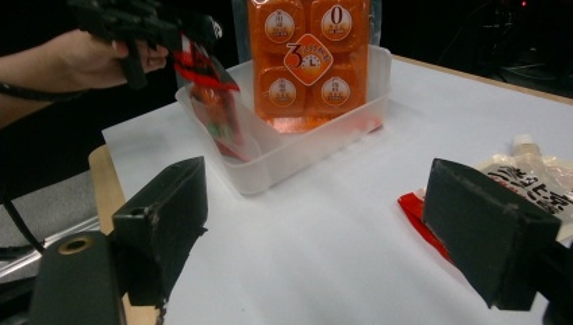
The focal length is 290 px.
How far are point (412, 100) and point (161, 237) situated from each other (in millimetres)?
429

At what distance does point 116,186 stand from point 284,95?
0.841 ft

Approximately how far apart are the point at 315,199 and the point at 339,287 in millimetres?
97

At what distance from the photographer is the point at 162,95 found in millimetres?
1309

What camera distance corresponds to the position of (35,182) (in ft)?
4.154

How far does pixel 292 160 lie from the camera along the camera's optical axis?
317 millimetres

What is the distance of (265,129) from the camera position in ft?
1.341

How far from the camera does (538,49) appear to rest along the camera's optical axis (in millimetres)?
1621

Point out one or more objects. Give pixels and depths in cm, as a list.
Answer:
- pouch (534,179): 26.6 cm
- container (304,145): 31.4 cm

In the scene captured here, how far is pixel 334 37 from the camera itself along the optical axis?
0.347 meters

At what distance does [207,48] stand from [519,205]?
25.7 centimetres

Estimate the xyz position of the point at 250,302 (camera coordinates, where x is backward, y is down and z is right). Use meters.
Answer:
(-0.230, 0.110, -0.028)

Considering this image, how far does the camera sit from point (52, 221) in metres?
1.324

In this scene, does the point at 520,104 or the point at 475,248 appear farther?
the point at 520,104

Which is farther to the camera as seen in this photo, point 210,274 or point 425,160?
point 425,160

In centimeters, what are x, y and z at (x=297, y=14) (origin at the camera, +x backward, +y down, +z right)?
(-34.6, -17.4, 1.4)

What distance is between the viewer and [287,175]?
12.90 inches

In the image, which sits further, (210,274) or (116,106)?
(116,106)
